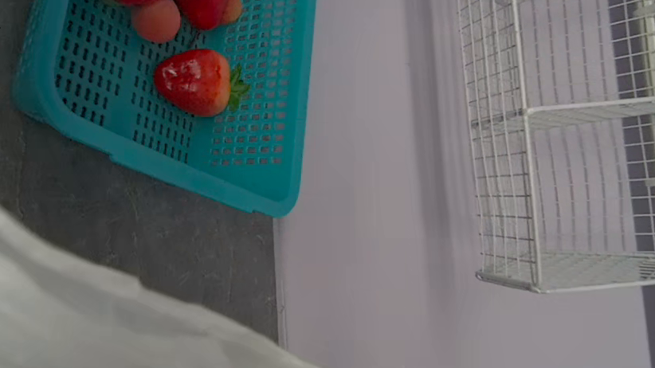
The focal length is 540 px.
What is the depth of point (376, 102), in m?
0.591
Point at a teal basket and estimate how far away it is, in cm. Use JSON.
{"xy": [84, 86], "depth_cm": 44.2}
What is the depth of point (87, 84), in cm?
44.4
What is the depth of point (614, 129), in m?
0.453
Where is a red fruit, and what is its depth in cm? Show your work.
Pixel: (201, 86)
Edge pixels: (181, 109), (219, 53)
Size in the image = sqrt((219 - 181)^2 + (109 - 53)^2) = 68 px
Actual size ≈ 6.0 cm
Depth = focal length * actual size / size in the image = 540 * 6.0 / 68 = 47.6 cm
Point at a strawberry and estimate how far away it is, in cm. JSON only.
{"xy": [206, 13], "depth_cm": 51.2}
